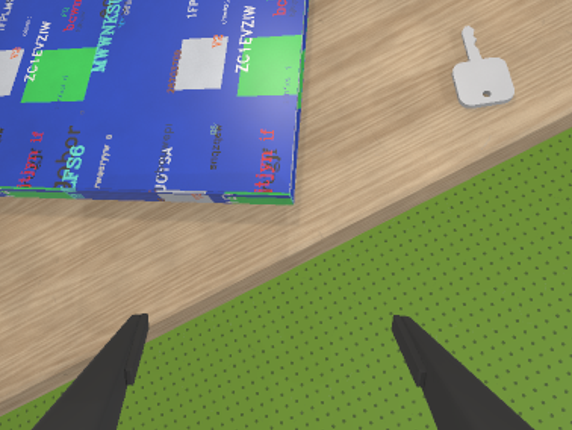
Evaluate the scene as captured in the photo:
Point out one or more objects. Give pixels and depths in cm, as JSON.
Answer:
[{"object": "key", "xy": [481, 77], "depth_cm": 26.2}, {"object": "book", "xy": [124, 81], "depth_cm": 28.3}]

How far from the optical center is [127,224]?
0.27 m

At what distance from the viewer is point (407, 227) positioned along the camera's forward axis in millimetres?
1045

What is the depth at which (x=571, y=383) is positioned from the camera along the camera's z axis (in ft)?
3.03

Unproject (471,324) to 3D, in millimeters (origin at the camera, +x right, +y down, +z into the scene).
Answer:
(339, 199, 973)

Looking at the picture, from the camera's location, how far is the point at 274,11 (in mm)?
282

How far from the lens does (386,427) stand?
0.94 meters

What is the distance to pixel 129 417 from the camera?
1012mm

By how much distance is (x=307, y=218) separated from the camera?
0.26m

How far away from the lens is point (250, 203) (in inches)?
10.38
